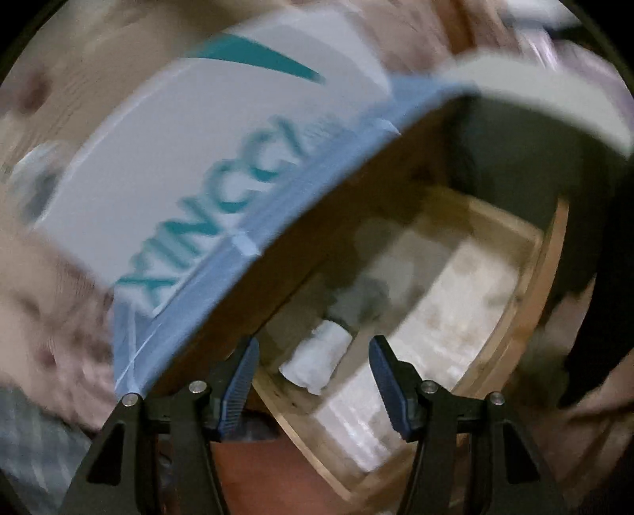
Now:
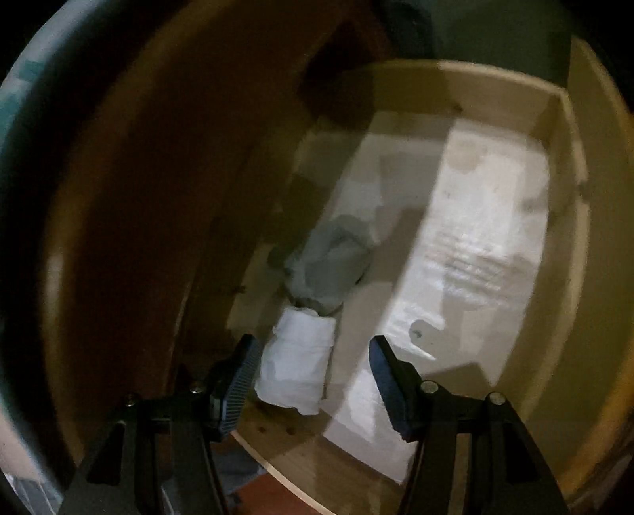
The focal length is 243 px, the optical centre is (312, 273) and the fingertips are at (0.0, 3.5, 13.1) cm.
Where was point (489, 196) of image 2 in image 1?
[469, 292]
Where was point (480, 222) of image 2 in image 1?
[457, 307]
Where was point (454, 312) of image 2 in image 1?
[428, 353]
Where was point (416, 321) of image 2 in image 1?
[402, 354]
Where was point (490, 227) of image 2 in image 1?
[462, 311]
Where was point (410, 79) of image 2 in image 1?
[447, 203]
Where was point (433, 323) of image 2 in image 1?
[415, 356]
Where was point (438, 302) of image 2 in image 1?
[421, 345]
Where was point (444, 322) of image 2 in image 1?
[421, 357]
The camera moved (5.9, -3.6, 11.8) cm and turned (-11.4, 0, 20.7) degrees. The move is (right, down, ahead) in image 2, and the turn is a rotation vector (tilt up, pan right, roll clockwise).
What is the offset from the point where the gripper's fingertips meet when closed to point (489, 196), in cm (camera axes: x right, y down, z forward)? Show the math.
In image 1: (469, 292)
Lens distortion: too large to triangulate
Depth ≈ 13.8 cm
Right of the camera ≈ 13.0 cm
Down from the camera ≈ -5.7 cm
From the fingertips = (right, down, depth) − fingertips = (13.0, -5.7, 13.8) − (0.0, 3.5, 13.1) = (13.0, -9.2, 0.7) cm
Is that point where the fingertips would close? no
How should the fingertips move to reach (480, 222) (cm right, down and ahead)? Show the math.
In image 1: (457, 307)
Lens distortion: too large to triangulate
Depth ≈ 14.1 cm
Right of the camera ≈ 12.0 cm
Down from the camera ≈ -3.6 cm
From the fingertips = (right, down, depth) − fingertips = (12.0, -3.6, 14.1) − (0.0, 3.5, 13.1) = (12.0, -7.1, 1.0) cm
Is that point where the fingertips would close? no
